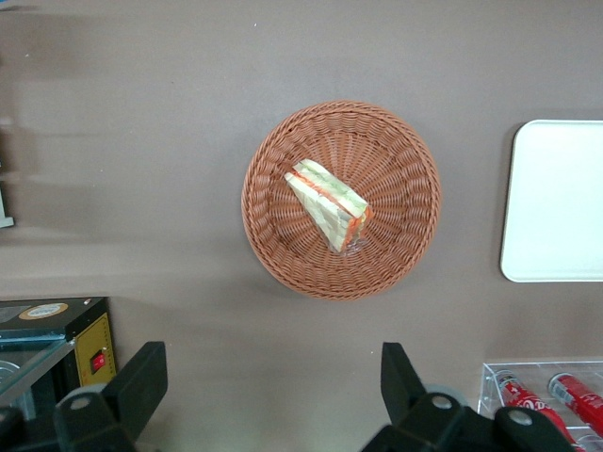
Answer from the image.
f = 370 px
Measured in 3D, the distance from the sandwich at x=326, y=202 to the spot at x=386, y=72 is 23.7 cm.
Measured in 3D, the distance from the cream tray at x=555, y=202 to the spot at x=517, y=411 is 62.4 cm.
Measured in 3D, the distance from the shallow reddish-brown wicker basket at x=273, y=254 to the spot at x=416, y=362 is 32.7 cm.
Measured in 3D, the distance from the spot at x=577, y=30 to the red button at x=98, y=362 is 89.0 cm.
